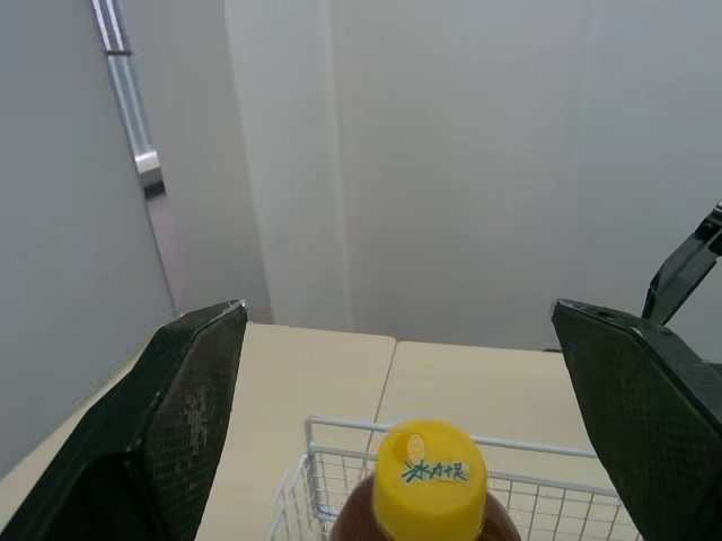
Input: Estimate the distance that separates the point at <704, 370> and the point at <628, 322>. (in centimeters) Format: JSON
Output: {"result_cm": 1.4}
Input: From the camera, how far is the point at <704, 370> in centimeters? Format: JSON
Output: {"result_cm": 6.4}
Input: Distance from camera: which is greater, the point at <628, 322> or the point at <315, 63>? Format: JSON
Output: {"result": "point at <315, 63>"}
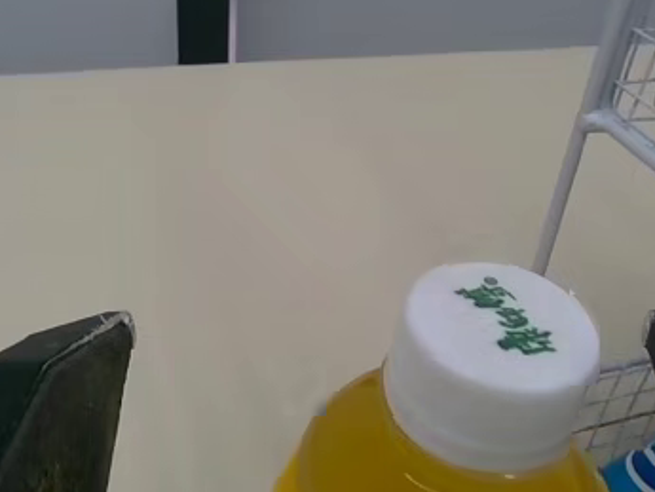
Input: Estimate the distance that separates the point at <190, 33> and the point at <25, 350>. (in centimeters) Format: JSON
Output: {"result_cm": 65.8}
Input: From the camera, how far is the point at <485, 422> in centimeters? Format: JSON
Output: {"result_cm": 9.6}
